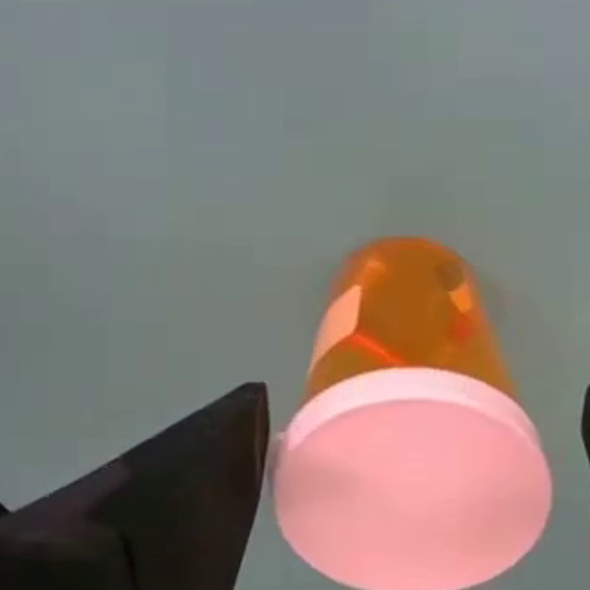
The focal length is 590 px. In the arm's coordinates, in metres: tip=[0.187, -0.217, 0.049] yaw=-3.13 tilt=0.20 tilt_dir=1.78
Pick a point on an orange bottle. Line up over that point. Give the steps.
Orange bottle: pixel (412, 476)
Where the gripper would land: (429, 408)
Error right in the picture: about -0.005 m
Error up in the picture: about 0.007 m (as if seen from straight overhead; perspective puts the point's pixel below the landing spot)
Picture right, in the arm's axes = (cos(yaw), sin(yaw)) = (cos(-3.13), sin(-3.13)) = (-1.000, -0.012)
Picture up, in the arm's axes = (-sin(yaw), cos(yaw)) = (0.012, -1.000)
Move = error right * picture right + error up * picture up = -0.005 * (-1.000, -0.012) + 0.007 * (0.012, -1.000) = (0.005, -0.007) m
Goal = tip + move = (0.187, -0.217) + (0.005, -0.007) = (0.192, -0.224) m
Length of the move = sqrt(0.005^2 + (-0.007)^2) = 0.009 m
Lined up before moving (within 0.02 m)? 0.009 < 0.02, so yes
